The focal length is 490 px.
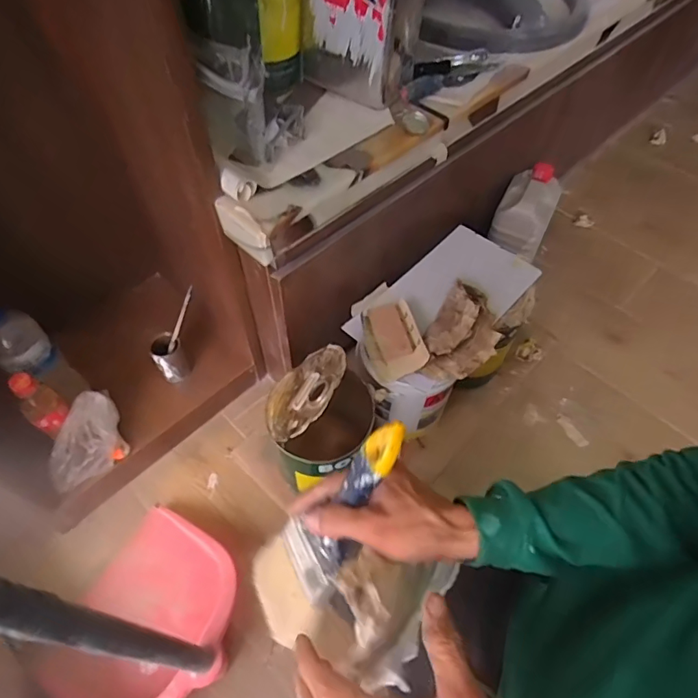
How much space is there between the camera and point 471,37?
86.3 centimetres

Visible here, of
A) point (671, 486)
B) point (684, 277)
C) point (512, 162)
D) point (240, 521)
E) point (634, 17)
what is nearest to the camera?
point (671, 486)

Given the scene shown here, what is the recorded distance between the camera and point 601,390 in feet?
3.284

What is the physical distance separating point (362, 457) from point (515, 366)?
2.411 feet

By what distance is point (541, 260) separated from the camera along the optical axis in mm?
1223

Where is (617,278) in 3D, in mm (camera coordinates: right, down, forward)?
(663, -174, 1205)

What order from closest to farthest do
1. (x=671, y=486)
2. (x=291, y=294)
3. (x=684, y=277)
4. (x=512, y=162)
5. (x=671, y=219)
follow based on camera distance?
(x=671, y=486) → (x=291, y=294) → (x=684, y=277) → (x=671, y=219) → (x=512, y=162)

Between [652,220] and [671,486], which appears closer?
[671,486]

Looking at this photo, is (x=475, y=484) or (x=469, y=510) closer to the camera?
(x=469, y=510)

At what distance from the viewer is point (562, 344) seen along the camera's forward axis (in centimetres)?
106.0

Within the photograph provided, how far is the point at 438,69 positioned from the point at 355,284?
1.206 feet

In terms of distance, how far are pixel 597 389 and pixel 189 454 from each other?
2.682 ft

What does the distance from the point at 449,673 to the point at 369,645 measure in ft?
0.189

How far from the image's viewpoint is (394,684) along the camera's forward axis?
392mm

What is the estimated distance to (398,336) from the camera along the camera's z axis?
2.635 ft

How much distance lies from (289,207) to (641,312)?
3.095 ft

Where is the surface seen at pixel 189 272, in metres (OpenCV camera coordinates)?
(-0.285, -0.138, 0.875)

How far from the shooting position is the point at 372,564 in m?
0.358

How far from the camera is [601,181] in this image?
1.358 meters

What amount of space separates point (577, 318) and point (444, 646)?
97.4 cm

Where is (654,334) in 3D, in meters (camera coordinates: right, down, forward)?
(0.705, -0.034, 1.126)

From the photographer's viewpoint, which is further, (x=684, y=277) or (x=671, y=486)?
(x=684, y=277)

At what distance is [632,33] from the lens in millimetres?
1161
